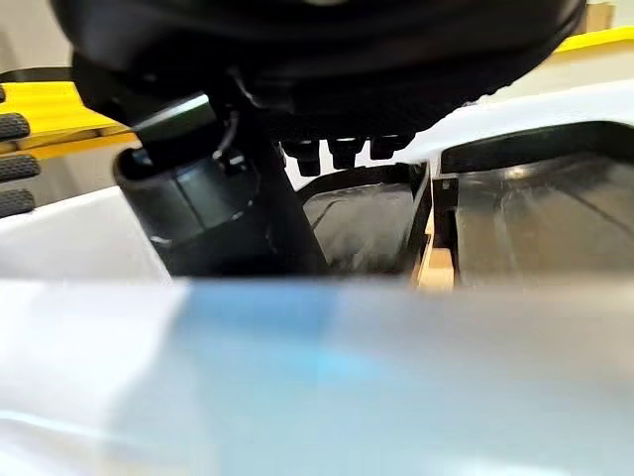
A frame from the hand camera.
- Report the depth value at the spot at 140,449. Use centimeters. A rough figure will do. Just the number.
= 4
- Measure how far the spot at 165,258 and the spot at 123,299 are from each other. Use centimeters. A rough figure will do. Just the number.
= 2
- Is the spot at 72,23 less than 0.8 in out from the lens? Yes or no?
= No
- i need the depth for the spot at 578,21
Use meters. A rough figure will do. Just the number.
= 0.04
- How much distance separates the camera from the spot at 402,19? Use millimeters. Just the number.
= 38
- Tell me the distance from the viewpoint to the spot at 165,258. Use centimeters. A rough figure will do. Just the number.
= 6
